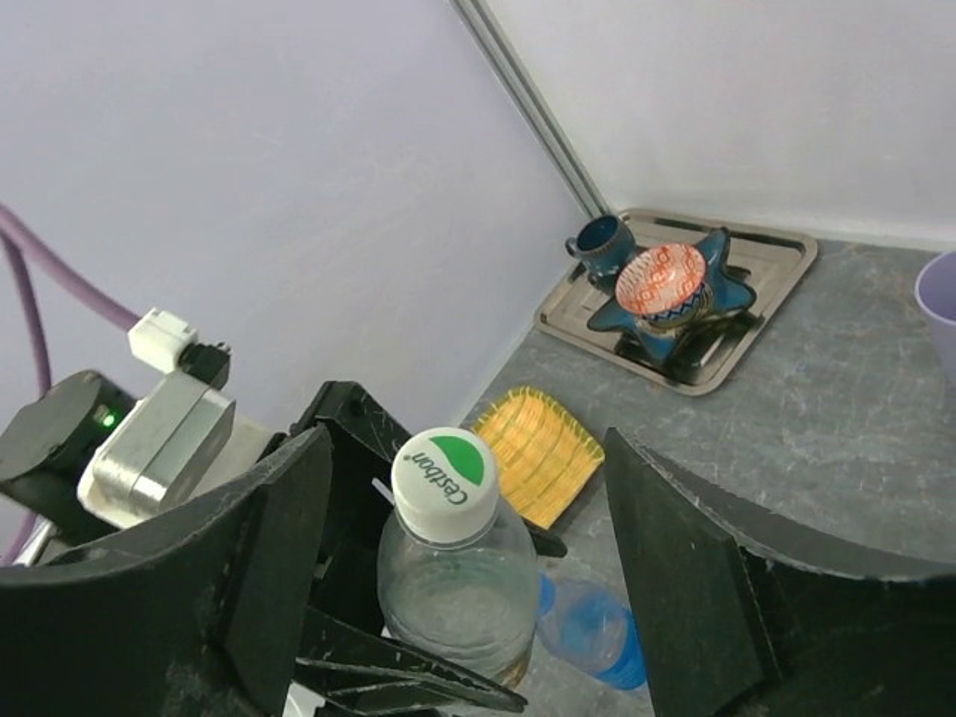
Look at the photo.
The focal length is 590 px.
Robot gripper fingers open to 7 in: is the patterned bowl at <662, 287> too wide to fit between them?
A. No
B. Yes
A
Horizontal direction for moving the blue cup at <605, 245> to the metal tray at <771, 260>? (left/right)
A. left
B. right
B
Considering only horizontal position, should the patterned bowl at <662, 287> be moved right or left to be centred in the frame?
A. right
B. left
B
